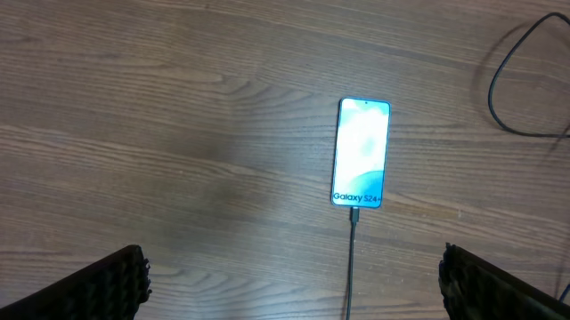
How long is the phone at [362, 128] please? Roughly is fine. About 155 millimeters
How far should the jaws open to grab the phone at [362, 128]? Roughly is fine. About 74 millimeters
